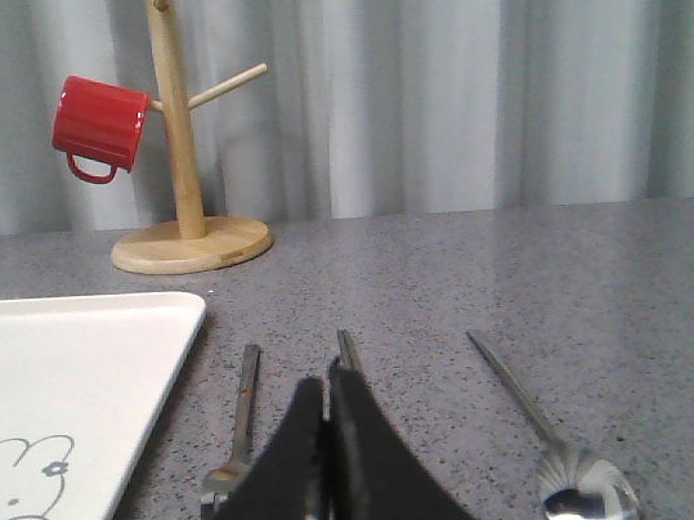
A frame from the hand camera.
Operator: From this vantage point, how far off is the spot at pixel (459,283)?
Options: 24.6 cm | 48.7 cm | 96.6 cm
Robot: 48.7 cm
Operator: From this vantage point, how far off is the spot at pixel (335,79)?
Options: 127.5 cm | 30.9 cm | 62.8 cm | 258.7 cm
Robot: 62.8 cm
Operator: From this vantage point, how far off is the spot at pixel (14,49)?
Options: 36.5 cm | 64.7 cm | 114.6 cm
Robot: 64.7 cm
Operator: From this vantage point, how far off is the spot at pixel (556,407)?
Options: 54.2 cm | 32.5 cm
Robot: 32.5 cm
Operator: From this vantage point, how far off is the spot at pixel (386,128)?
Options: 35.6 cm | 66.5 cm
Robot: 66.5 cm
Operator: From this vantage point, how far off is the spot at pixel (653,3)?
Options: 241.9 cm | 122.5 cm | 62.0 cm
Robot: 62.0 cm
